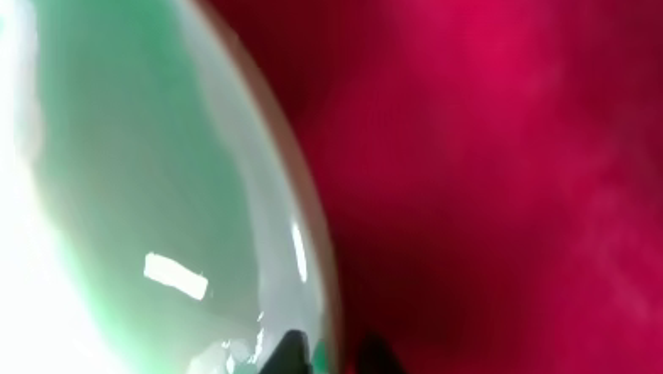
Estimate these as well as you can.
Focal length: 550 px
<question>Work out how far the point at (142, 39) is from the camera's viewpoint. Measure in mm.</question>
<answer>Approx. 103 mm</answer>
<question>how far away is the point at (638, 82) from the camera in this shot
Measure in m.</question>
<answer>Approx. 0.075 m</answer>
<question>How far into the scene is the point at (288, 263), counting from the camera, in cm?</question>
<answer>Approx. 10.0 cm</answer>
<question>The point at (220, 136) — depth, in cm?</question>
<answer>Approx. 10.0 cm</answer>
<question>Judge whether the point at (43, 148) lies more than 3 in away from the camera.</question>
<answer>Yes</answer>
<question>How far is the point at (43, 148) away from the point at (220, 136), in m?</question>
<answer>Approx. 0.045 m</answer>
